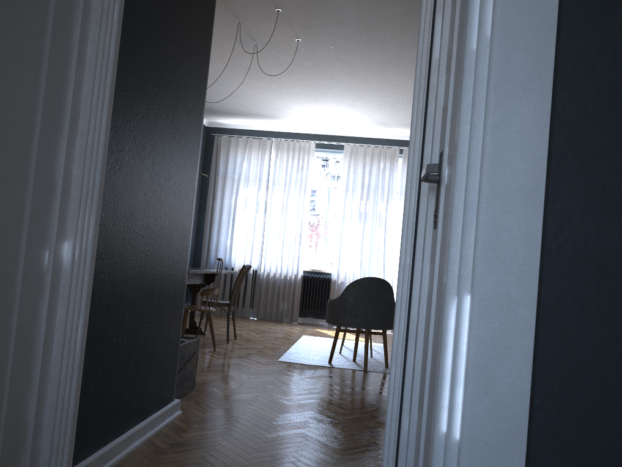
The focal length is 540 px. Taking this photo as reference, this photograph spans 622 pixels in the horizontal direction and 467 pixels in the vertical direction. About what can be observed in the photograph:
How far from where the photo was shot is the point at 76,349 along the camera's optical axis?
170 cm

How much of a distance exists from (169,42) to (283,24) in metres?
2.78

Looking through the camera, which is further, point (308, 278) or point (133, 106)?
point (308, 278)

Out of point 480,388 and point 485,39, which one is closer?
point 480,388

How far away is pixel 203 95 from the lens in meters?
2.90

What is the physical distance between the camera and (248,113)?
26.0 ft

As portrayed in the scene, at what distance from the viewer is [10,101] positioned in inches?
56.3

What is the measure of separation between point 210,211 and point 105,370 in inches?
257

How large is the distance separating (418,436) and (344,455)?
113 centimetres

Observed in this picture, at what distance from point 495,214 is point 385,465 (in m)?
1.17

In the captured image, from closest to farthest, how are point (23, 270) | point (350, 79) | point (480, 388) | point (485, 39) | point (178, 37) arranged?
point (480, 388), point (485, 39), point (23, 270), point (178, 37), point (350, 79)

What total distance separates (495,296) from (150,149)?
190 centimetres

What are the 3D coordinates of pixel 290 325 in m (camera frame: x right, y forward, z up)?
(-0.29, 7.78, -1.32)

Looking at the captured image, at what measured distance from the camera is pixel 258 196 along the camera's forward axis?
836 centimetres

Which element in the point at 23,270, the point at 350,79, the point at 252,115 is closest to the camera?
the point at 23,270

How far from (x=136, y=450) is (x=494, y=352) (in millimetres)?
2036

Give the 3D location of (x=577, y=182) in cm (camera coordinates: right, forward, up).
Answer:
(33, 67, 6)

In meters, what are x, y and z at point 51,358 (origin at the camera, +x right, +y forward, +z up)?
(-0.80, 1.67, -0.39)

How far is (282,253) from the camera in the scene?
8.23 m

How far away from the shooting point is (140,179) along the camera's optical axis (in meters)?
2.19

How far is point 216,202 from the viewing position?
8.48 metres

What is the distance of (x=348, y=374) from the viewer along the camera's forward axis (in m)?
4.40

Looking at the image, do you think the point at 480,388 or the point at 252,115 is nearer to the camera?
the point at 480,388
